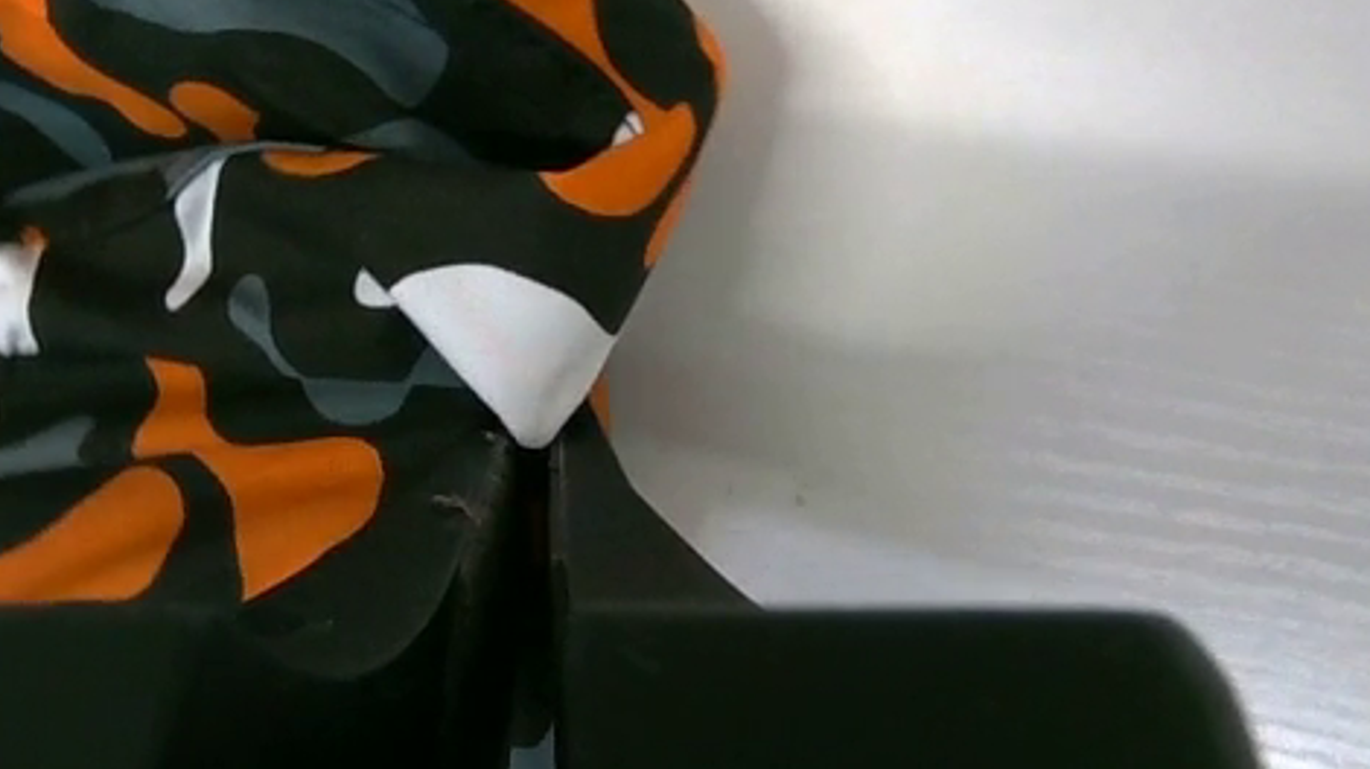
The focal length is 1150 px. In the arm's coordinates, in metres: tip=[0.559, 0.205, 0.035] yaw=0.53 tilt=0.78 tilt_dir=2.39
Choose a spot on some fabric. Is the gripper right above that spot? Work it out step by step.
Fabric: at (68, 155)
Where the gripper would land: (572, 389)
Offset right in the picture ≈ -0.079 m
Offset up in the picture ≈ 0.032 m
Picture right, in the arm's axes = (cos(yaw), sin(yaw)) = (cos(0.53), sin(0.53)) = (0.863, 0.506)
Picture up, in the arm's axes = (-sin(yaw), cos(yaw)) = (-0.506, 0.863)
Move = offset right × picture right + offset up × picture up = -0.079 × (0.863, 0.506) + 0.032 × (-0.506, 0.863) = (-0.084, -0.012) m
Goal = tip + move = (0.559, 0.205) + (-0.084, -0.012) = (0.475, 0.193) m
Distance to move = √((-0.084)² + (-0.012)²) = 0.085 m
Lined up (within 0.02 m)? 0.085 ≥ 0.02, so no
